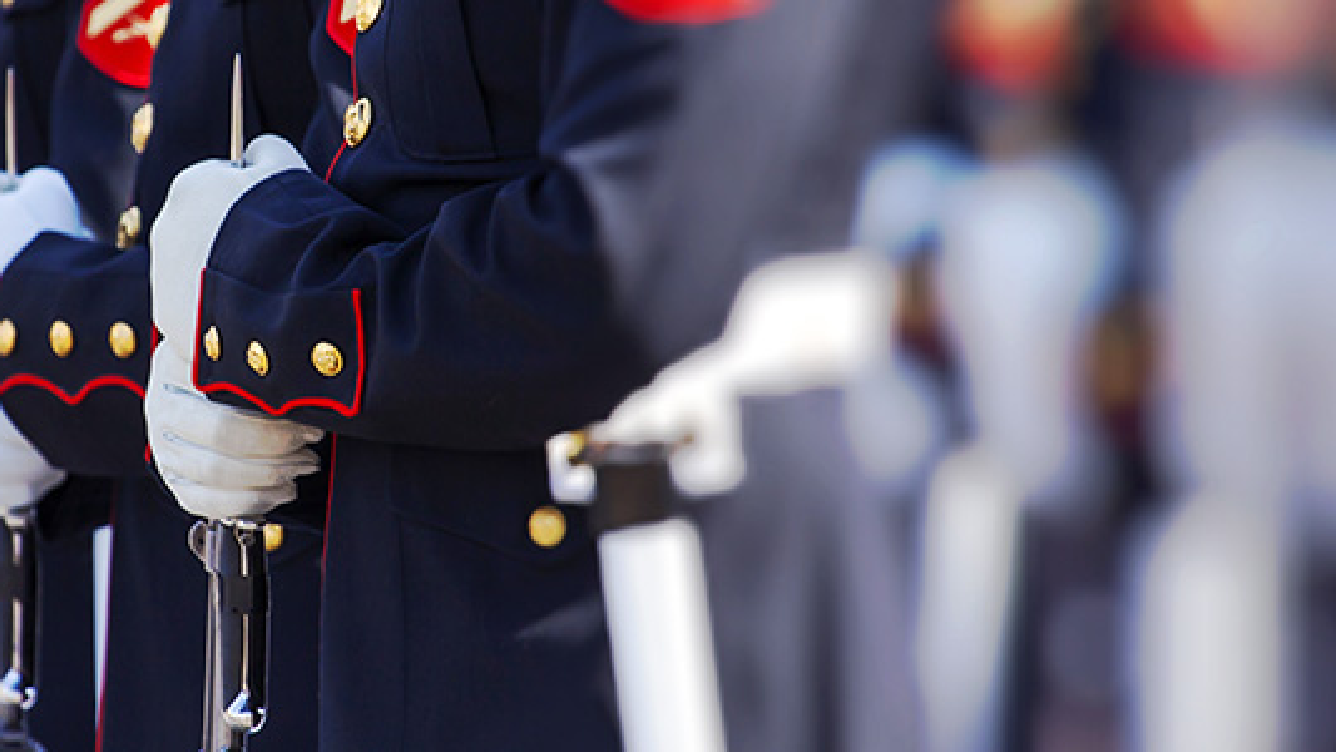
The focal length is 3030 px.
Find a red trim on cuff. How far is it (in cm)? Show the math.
Pixel: (304, 399)
Edges: (191, 377), (367, 369)
Size in pixels = √((367 − 191)² + (377 − 369)²) = 176 px
Actual size ≈ 8.9 cm
Depth = focal length × actual size / size in pixels = 3030 × 8.9 / 176 = 153.2 cm
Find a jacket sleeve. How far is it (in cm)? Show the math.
Pixel: (76, 352)
Edges: (63, 236), (88, 475)
Size in pixels = √((88 − 63)² + (475 − 236)²) = 240 px
Actual size ≈ 14.4 cm
Depth = focal length × actual size / size in pixels = 3030 × 14.4 / 240 = 181.8 cm
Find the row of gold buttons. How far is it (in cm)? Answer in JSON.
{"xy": [66, 339], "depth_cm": 181.3}
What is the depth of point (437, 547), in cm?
157.1
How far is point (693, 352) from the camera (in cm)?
144.9
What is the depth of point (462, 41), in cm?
154.4
